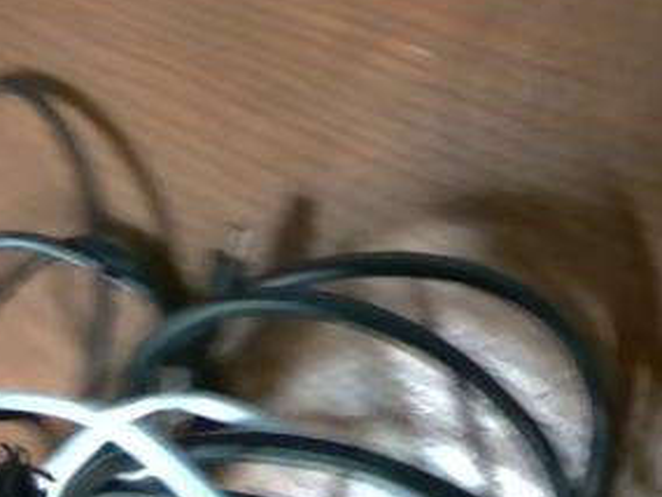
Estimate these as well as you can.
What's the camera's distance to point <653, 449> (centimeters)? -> Its depth is about 13.6cm.
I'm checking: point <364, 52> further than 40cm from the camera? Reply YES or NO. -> NO
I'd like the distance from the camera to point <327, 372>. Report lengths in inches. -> Depth: 6.7in.
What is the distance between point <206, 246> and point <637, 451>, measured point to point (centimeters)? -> Around 10.5cm.
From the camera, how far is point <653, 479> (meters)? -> Depth: 0.136m.
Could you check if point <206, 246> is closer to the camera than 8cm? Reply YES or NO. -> NO
